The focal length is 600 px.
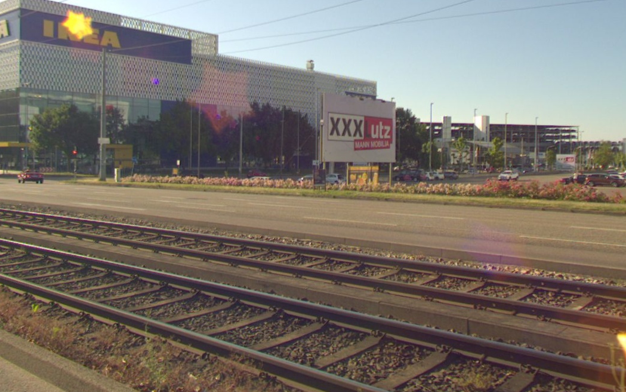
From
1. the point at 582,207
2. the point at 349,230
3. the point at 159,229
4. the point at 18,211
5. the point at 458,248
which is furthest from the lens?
the point at 582,207

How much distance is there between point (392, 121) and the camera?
42.5 metres

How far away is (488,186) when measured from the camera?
30586 mm

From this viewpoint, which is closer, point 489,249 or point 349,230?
point 489,249

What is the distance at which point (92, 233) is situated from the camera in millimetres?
13572

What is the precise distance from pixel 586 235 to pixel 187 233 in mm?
8526

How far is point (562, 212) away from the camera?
71.6 ft

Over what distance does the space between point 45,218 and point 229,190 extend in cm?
1876

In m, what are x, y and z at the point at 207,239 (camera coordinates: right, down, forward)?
(-2.12, 0.83, 11.92)

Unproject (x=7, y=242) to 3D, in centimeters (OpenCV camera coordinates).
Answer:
(-573, 84, 1097)

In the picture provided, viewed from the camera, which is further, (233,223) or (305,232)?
(233,223)

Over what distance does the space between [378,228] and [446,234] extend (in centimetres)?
184

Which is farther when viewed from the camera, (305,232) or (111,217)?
(111,217)

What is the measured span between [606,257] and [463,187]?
69.2 ft

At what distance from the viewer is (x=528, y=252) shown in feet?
34.2

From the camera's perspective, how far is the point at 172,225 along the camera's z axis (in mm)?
14529

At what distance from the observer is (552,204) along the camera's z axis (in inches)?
916

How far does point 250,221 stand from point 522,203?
12.9 metres

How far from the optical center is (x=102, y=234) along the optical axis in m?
13.4

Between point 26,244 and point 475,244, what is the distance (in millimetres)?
8769

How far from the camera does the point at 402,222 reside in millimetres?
15915

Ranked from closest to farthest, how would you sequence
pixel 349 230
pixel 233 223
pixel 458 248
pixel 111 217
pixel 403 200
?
pixel 458 248
pixel 349 230
pixel 233 223
pixel 111 217
pixel 403 200

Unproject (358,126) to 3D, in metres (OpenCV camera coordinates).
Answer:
(3.04, -4.53, 40.02)
